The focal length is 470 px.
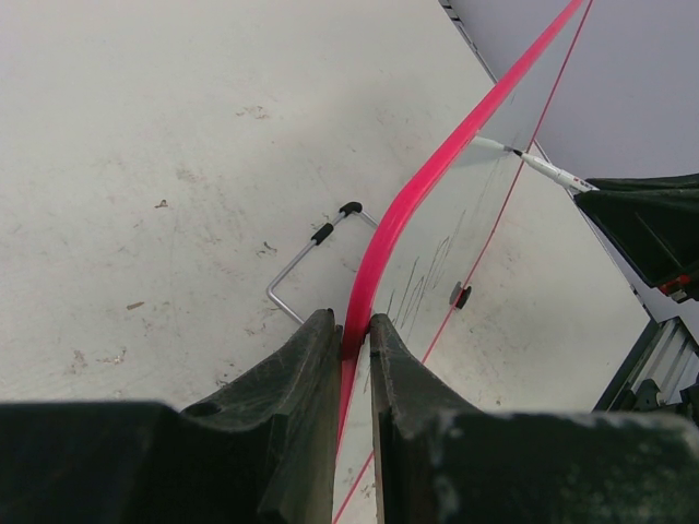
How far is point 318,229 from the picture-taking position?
474 mm

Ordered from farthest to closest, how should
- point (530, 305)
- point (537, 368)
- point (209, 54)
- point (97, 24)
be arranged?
point (530, 305), point (537, 368), point (209, 54), point (97, 24)

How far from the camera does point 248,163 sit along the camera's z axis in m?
0.463

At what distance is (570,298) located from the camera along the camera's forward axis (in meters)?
0.667

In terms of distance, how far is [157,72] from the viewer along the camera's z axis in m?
0.452

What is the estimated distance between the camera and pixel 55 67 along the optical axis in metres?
0.401

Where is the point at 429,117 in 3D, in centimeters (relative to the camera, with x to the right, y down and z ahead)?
(11.4, -20.4, 66.6)

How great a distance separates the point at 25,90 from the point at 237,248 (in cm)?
20.3

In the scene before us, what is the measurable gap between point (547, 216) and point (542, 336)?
0.222 m

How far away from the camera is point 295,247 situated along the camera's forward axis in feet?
1.478

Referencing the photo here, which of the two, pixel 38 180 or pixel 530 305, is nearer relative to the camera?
pixel 38 180

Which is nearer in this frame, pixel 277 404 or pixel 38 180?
pixel 277 404

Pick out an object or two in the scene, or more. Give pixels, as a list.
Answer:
- wire leg (286, 272)

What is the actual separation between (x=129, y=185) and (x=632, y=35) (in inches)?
30.15

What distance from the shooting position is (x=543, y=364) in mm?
574

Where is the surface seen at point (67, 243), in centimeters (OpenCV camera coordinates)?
(-20.3, -1.3, 34.6)

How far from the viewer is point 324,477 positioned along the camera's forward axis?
0.353 ft

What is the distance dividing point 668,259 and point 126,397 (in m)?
0.382
